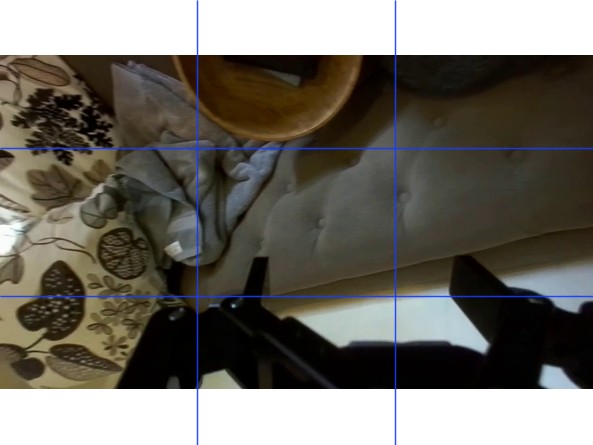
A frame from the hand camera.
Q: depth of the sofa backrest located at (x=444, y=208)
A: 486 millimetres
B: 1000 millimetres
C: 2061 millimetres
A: A: 486 millimetres
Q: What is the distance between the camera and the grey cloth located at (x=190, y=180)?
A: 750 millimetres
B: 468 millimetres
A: A: 750 millimetres
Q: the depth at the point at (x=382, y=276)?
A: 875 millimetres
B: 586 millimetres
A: B: 586 millimetres
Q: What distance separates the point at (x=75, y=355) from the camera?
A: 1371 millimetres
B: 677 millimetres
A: B: 677 millimetres
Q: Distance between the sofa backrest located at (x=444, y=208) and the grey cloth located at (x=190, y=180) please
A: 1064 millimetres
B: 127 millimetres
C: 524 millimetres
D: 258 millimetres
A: C: 524 millimetres
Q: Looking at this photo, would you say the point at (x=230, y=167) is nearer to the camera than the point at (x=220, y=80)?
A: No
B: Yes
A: A: No
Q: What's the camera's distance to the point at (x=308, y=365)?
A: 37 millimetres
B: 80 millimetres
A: B: 80 millimetres
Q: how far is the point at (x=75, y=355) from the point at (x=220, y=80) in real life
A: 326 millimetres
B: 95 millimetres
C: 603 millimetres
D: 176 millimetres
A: C: 603 millimetres
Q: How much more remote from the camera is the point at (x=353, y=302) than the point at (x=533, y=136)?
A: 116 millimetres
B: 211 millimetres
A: B: 211 millimetres
